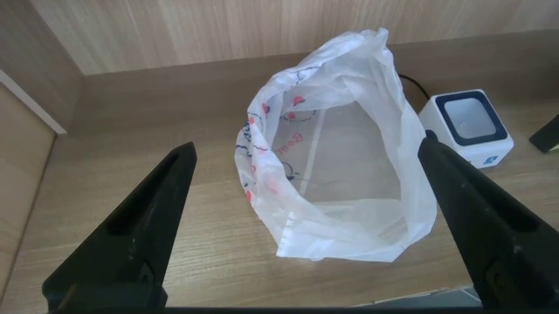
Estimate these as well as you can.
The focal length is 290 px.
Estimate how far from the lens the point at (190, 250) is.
36.6 cm
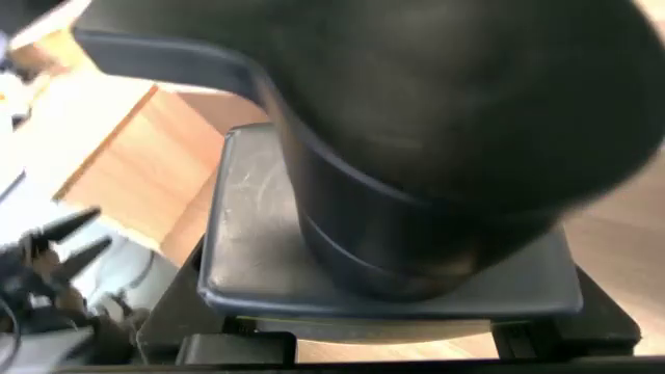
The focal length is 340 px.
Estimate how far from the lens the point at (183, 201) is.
90.3 cm
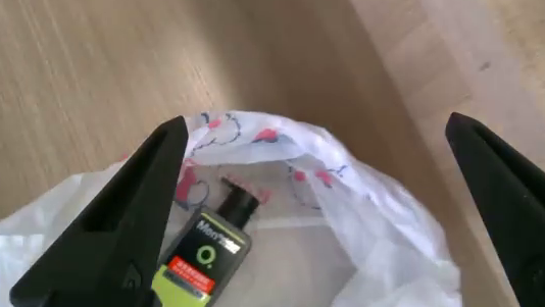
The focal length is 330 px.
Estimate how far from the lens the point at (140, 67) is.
35.6 cm
